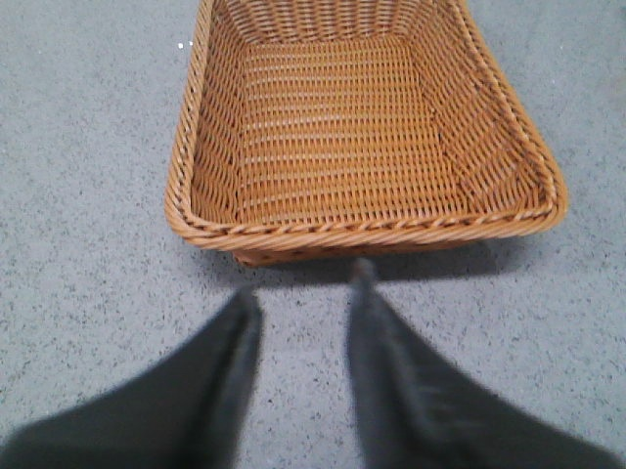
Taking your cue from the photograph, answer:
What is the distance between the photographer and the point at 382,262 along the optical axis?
33.4 cm

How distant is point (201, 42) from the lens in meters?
0.403

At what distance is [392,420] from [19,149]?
1.445 ft

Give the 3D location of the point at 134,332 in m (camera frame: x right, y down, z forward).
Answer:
(-0.112, 0.075, 0.301)

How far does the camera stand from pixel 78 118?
445 millimetres

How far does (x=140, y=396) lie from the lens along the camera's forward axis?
7.1 centimetres

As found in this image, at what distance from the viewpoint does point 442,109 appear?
0.411m

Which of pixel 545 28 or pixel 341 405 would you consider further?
pixel 545 28

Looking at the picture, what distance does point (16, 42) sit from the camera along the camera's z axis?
21.04 inches

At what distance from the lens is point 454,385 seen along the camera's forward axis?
0.078m

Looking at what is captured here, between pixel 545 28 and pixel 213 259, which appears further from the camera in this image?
pixel 545 28

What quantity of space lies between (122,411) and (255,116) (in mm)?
379

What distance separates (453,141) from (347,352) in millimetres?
293

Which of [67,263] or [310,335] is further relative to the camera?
[67,263]

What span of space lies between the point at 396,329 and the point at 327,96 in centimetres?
37.1

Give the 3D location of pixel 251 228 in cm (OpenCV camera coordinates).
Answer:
(-3.4, 0.9, 26.6)

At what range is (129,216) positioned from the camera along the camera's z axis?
36.5 cm

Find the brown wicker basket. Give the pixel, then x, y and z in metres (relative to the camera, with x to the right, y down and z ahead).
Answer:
(361,128), at (0.041, -0.073, 0.413)
